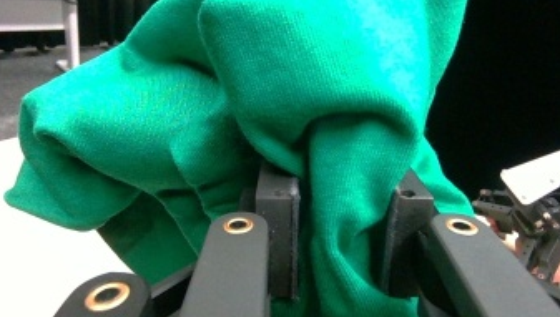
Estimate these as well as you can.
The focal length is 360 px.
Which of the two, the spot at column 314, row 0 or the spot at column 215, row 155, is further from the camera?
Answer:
The spot at column 215, row 155.
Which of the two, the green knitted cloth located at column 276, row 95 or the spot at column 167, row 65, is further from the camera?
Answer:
The spot at column 167, row 65.
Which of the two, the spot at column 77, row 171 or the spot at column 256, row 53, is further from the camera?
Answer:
The spot at column 77, row 171.
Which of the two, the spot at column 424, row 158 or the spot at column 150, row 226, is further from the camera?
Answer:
The spot at column 150, row 226.
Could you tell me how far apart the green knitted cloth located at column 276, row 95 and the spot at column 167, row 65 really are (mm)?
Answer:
It's about 43 mm.
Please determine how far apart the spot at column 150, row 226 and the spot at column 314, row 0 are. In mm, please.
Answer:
I'd say 101 mm.
